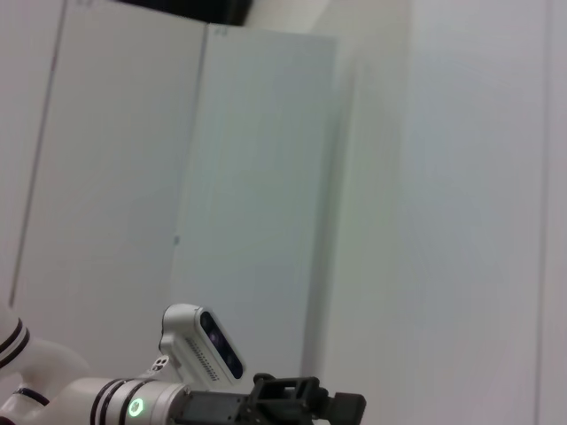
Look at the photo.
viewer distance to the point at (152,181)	56.6 inches
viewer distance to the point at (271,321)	52.7 inches
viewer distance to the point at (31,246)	56.6 inches
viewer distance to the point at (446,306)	29.7 inches
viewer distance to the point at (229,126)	55.4 inches
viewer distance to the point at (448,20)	32.9 inches
